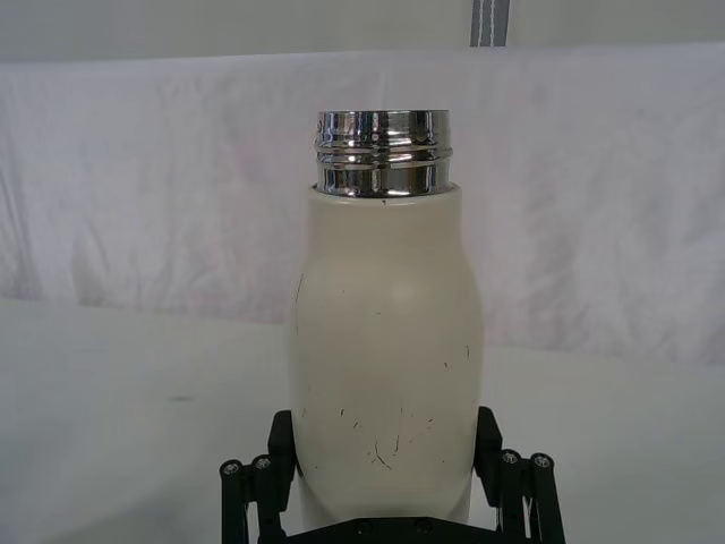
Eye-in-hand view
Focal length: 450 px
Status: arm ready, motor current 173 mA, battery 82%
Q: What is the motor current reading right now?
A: 173 mA
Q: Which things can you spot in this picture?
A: A cream bottle with a shiny metal neck, black gripper fingers, a pale surface, a whitish cloth behind it and a grey strip at the top.
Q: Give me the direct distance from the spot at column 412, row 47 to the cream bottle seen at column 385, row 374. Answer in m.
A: About 0.688 m
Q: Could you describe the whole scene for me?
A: A cream-coloured bottle with a shiny threaded metal neck is in the middle of the view, with small dark scratches on its body. Black gripper fingers sit on either side of its lower part. Behind it are a pale surface and a wrinkled whitish cloth, with a grey strip at the top edge.
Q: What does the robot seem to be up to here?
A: Gripping or reaching around a bottle
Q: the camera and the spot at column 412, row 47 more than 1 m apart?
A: No
